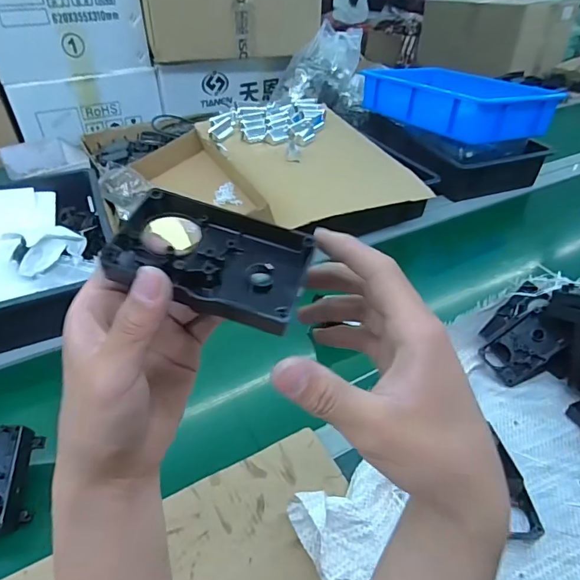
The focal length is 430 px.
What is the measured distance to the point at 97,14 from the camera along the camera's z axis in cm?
100.5

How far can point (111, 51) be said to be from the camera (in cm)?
105.9

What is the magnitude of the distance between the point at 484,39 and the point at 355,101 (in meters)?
0.900

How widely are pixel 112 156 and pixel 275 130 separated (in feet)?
1.329

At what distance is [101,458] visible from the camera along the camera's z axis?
0.218 meters

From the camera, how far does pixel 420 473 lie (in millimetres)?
210

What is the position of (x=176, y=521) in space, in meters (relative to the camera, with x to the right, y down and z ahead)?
(-0.117, 0.237, 0.447)

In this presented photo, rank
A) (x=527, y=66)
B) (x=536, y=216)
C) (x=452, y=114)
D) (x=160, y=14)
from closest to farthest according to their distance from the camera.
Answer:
(x=452, y=114) < (x=160, y=14) < (x=536, y=216) < (x=527, y=66)

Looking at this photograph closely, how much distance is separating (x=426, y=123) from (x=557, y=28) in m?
1.188

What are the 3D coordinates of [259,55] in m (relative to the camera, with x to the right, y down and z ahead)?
(-0.082, -0.628, 1.156)

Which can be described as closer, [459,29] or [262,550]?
[262,550]

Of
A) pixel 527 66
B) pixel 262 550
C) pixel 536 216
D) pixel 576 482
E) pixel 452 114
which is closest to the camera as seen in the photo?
pixel 262 550

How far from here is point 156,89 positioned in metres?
1.157

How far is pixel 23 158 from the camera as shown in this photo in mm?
1043

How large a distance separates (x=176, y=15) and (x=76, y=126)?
0.371 metres

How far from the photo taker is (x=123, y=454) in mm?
225

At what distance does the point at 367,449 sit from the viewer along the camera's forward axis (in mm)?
206

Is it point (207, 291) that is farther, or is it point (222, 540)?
point (222, 540)

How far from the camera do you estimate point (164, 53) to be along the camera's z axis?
1.092 m

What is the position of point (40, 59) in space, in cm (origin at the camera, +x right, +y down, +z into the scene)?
(-57.9, -53.5, 100.5)

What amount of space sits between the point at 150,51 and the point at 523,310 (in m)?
1.043

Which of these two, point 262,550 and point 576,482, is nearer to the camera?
point 262,550

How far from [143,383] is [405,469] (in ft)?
0.443
